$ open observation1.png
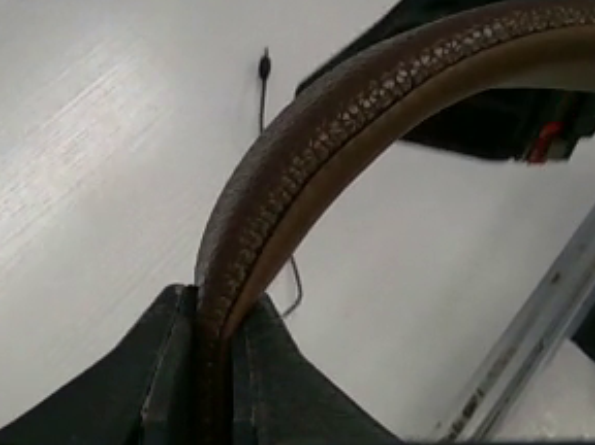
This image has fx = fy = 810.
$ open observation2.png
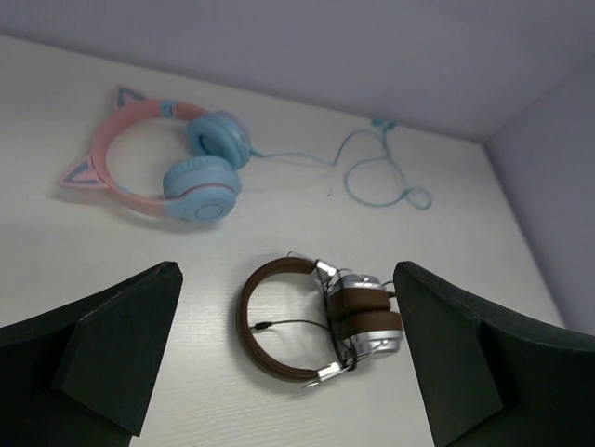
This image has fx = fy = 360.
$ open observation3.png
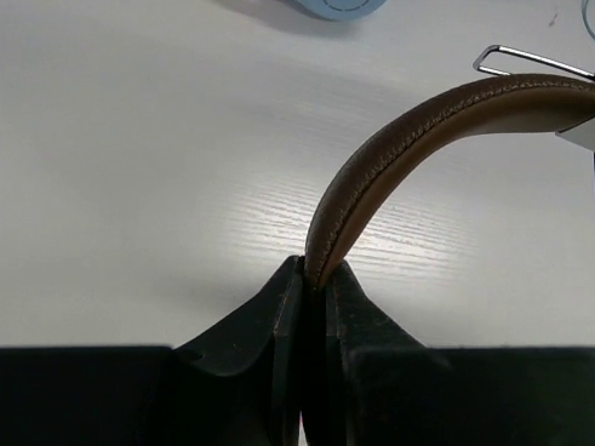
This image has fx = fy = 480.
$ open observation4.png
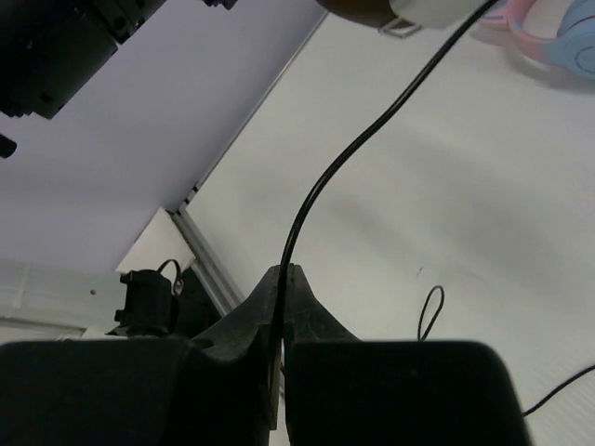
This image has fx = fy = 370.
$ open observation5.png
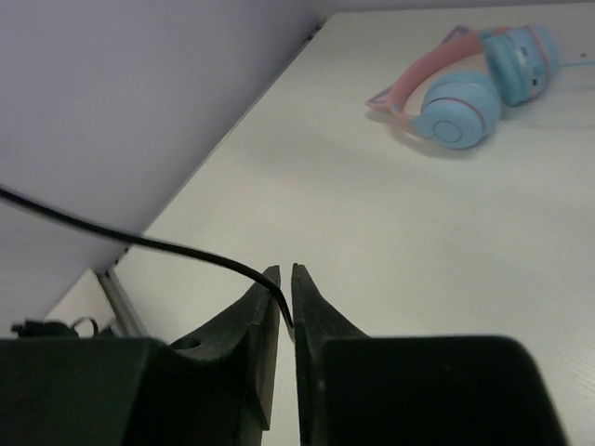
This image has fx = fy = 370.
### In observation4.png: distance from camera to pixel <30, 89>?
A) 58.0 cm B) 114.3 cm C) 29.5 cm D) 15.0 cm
D

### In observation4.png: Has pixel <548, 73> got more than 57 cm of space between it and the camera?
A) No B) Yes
A

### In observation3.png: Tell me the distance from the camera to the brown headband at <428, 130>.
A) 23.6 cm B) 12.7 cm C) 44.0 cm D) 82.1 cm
B

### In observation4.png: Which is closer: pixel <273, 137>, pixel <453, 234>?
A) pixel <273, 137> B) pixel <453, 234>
B

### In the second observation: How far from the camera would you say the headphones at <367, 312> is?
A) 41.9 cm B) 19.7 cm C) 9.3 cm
A

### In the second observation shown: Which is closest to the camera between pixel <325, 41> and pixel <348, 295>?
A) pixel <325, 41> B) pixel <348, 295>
B

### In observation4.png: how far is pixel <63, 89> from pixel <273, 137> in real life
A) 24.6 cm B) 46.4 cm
B

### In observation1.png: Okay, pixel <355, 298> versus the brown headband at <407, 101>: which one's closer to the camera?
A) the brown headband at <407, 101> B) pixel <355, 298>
A

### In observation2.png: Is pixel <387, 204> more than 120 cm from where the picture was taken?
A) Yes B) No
B

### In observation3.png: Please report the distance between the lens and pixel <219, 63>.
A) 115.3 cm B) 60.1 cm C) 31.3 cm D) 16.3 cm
C

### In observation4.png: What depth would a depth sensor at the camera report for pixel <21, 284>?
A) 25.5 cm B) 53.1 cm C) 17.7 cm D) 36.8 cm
D

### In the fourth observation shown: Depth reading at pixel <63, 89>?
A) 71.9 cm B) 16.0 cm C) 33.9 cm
B

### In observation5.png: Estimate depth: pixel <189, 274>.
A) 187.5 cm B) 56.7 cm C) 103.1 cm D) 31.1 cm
B

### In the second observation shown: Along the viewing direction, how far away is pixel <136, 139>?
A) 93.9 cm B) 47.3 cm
B

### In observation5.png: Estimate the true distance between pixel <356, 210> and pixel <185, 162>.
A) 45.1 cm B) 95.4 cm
A

